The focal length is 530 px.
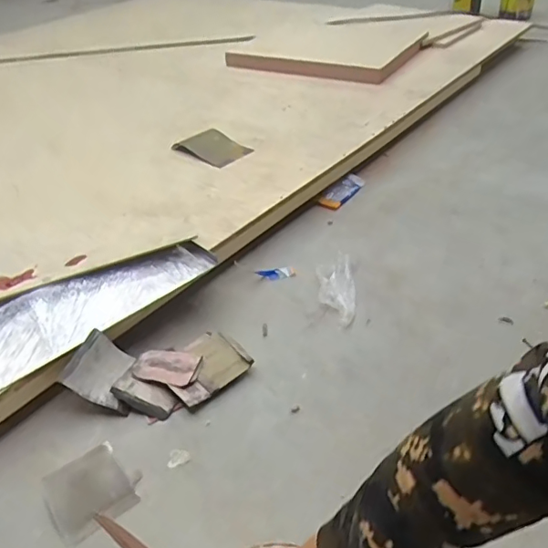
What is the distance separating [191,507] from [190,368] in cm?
24.4

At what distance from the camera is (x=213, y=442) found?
2.851 feet

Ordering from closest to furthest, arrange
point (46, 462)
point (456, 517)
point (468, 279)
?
point (456, 517)
point (46, 462)
point (468, 279)

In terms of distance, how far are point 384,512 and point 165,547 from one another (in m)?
0.46

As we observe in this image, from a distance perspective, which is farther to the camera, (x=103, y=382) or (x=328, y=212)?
(x=328, y=212)

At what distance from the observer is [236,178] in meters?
1.36

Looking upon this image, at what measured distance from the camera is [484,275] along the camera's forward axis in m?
1.14

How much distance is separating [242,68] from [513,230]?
1147 millimetres

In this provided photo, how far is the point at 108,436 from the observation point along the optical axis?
870mm

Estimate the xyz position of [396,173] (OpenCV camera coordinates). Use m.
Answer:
(0.345, -0.283, 1.483)

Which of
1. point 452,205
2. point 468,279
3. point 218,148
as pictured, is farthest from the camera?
point 218,148

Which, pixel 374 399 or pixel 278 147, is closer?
pixel 374 399

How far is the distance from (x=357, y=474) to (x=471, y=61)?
5.991 feet

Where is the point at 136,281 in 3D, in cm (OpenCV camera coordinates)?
(-26.9, 1.4, 103.0)

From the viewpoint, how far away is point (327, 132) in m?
1.58

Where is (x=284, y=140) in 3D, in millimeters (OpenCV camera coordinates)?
(29, -380, 1500)

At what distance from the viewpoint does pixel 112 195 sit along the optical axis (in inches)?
50.96

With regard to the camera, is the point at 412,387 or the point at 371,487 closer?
the point at 371,487

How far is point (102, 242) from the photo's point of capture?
112.4cm

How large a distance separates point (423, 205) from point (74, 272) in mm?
804

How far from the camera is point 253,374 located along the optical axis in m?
0.94

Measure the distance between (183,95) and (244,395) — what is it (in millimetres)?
1194

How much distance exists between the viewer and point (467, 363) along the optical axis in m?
0.93
